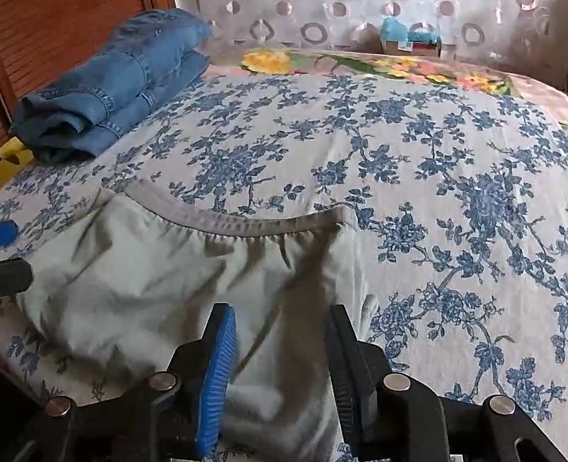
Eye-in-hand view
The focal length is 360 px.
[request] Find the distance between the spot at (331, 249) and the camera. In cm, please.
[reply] 20 cm
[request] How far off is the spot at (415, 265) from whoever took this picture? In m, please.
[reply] 0.22 m
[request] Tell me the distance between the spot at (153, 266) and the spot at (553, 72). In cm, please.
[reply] 219 cm
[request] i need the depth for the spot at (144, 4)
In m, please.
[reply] 1.04 m
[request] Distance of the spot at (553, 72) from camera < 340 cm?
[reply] yep
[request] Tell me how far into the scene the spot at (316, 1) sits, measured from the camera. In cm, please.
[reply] 171 cm
